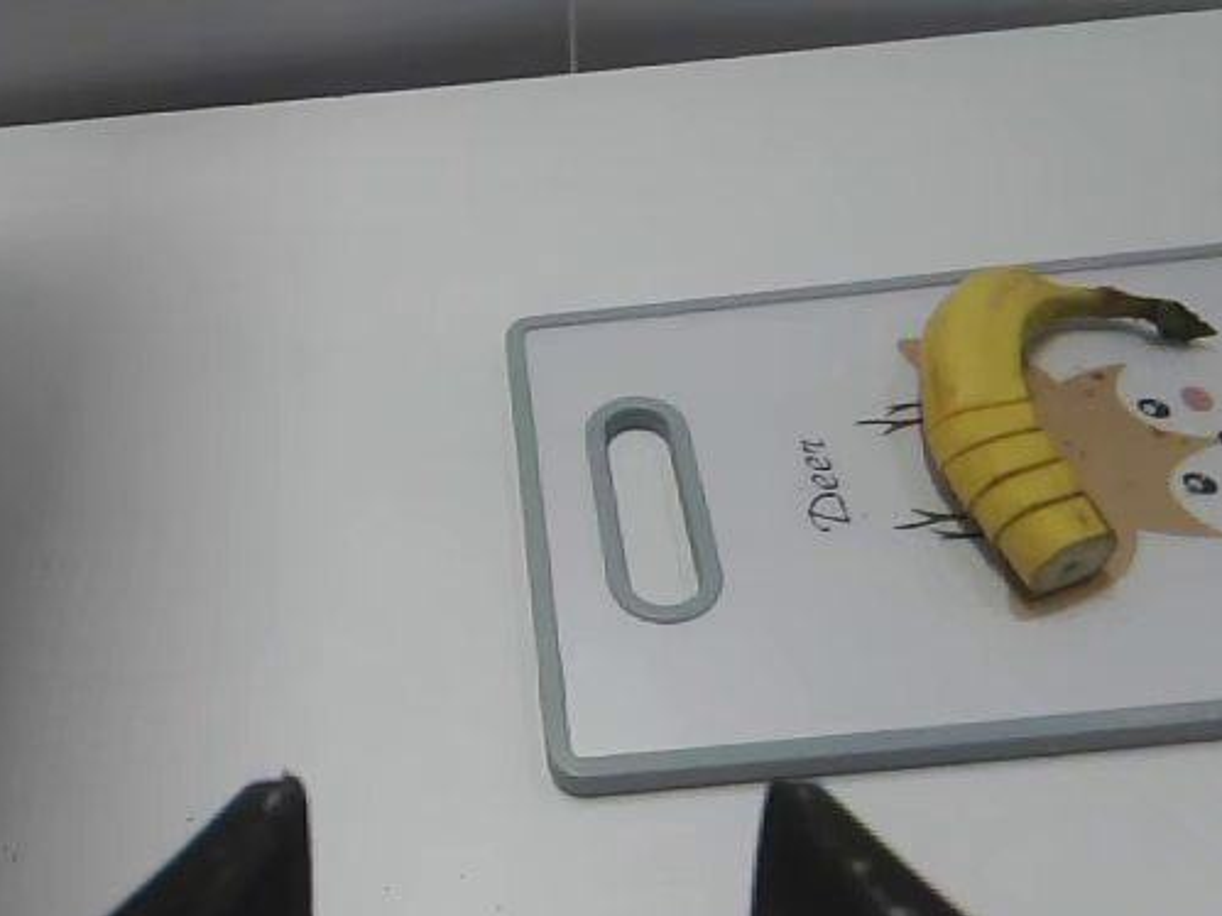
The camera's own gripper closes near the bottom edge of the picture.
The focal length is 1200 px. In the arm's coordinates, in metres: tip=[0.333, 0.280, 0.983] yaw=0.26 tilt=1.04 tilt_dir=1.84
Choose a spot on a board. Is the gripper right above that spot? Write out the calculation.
Board: at (846, 638)
Where the gripper would land: below the picture
Gap right in the picture: about 0.106 m
Gap up in the picture: about 0.182 m
Picture right, in the arm's axes = (cos(yaw), sin(yaw)) = (cos(0.26), sin(0.26)) = (0.966, 0.257)
Picture up, in the arm's axes = (-sin(yaw), cos(yaw)) = (-0.257, 0.966)
Move = gap right * picture right + gap up * picture up = 0.106 * (0.966, 0.257) + 0.182 * (-0.257, 0.966) = (0.056, 0.203) m
Target = tip + move = (0.333, 0.280) + (0.056, 0.203) = (0.389, 0.483) m
Length of the move = sqrt(0.056^2 + 0.203^2) = 0.211 m
Lined up (within 0.02 m)? 0.211 >= 0.02, so no
